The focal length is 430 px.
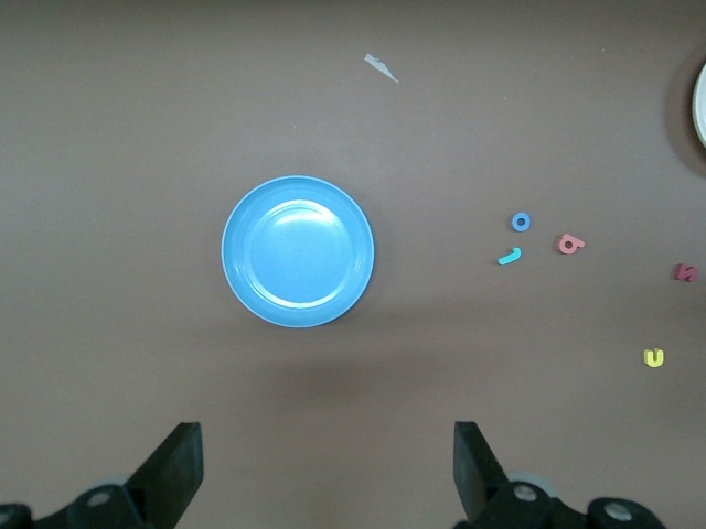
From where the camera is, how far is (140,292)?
0.581 m

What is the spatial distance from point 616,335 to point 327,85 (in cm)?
53.0

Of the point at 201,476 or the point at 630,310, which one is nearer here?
the point at 201,476

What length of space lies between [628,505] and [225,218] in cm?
54.6

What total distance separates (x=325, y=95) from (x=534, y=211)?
0.320 meters

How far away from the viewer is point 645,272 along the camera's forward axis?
59.5cm

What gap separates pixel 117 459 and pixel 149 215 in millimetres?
351

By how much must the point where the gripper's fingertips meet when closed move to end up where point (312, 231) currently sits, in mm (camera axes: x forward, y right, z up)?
(407, -48, 112)

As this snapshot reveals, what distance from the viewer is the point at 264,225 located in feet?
1.862

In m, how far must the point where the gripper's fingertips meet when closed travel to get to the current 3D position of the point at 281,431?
0.482

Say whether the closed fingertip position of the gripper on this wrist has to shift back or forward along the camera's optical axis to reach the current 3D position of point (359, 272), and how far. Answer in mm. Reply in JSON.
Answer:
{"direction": "forward", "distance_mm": 407}

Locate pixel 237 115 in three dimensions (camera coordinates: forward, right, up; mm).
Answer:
(559, -156, 203)

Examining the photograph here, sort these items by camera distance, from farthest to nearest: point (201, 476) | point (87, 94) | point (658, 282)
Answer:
point (658, 282) > point (87, 94) > point (201, 476)

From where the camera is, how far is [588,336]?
0.603 meters

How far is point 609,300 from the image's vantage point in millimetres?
598

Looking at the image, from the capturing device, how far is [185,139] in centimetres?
56.1

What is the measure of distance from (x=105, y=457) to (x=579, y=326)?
700 millimetres

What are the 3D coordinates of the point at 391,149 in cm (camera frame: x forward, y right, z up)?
(56.9, 4.6, 16.0)

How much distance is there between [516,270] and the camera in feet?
1.936

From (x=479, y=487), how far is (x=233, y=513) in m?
0.616

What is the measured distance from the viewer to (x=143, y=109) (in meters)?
0.556

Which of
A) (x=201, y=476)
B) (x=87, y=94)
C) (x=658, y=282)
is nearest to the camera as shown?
(x=201, y=476)

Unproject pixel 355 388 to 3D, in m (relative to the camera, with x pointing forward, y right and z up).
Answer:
(0.602, -0.001, -0.168)

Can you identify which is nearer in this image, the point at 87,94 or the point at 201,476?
the point at 201,476

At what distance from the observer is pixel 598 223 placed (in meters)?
0.586

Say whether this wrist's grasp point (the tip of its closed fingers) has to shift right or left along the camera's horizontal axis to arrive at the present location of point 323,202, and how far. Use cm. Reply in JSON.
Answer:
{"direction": "left", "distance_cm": 3.3}

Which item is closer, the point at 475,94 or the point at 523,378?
the point at 475,94
